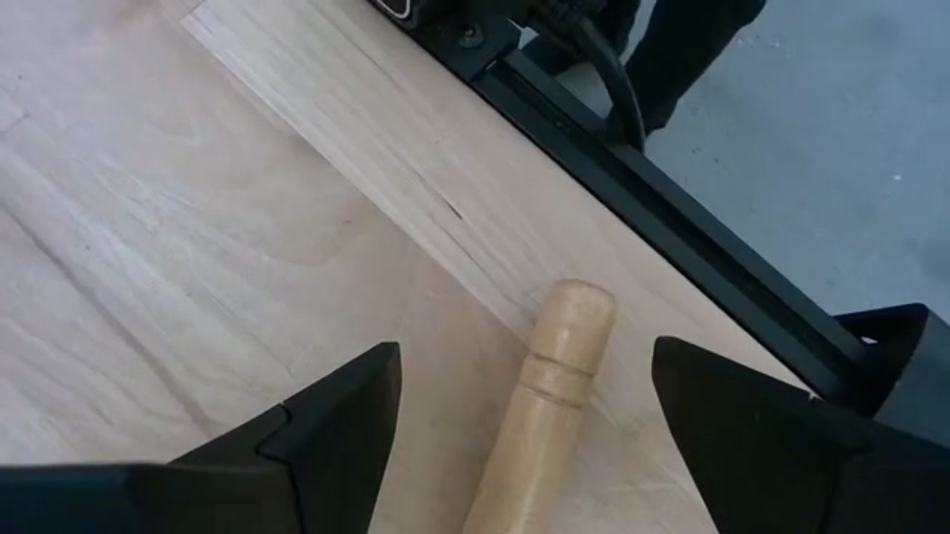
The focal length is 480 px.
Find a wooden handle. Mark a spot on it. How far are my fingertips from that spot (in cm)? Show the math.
Where the fingertips would meet: pixel (523, 356), depth ≈ 11.0 cm
Wooden handle: pixel (542, 408), depth ≈ 10.8 cm
Forward = object depth - fingertip depth = 10.8 - 11.0 = -0.2 cm
Right of the fingertips ≈ 0.4 cm
Down from the fingertips ≈ 1.2 cm
Total distance = √(forward² + right² + down²) = √((-0.2)² + 0.4² + 1.2²) = 1.3 cm
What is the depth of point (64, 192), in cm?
12.5
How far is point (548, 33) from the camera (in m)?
0.121
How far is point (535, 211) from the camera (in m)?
0.130
